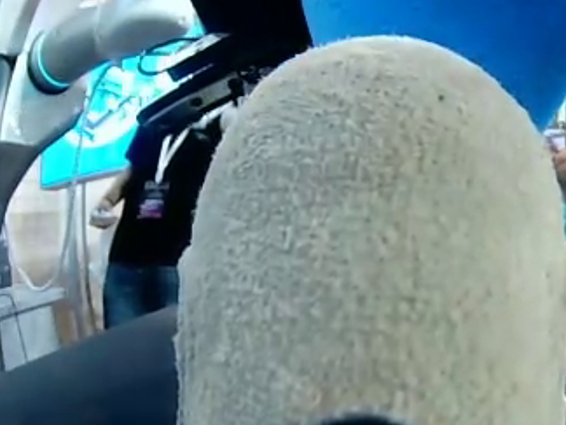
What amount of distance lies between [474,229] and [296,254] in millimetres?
25

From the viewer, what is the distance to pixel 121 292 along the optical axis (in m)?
1.066

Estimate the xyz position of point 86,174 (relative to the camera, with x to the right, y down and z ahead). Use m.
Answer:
(-0.973, -0.231, 1.620)

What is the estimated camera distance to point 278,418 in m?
0.042

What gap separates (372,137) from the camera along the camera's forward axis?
2.05 inches

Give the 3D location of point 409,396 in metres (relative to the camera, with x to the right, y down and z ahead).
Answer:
(0.015, 0.022, 0.038)

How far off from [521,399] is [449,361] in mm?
13

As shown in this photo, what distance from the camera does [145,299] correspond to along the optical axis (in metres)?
1.079

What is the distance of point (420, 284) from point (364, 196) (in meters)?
0.014

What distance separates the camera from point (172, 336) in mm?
369

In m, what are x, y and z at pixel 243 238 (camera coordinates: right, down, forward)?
(-0.006, 0.004, 0.056)

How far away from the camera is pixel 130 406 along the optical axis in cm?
20.1

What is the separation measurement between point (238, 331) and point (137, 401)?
0.691 ft

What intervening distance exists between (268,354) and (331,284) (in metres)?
0.013

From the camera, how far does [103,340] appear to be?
1.203 feet

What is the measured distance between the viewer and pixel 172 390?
224 mm

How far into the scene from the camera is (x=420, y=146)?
0.050 meters

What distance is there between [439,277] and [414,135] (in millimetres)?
21
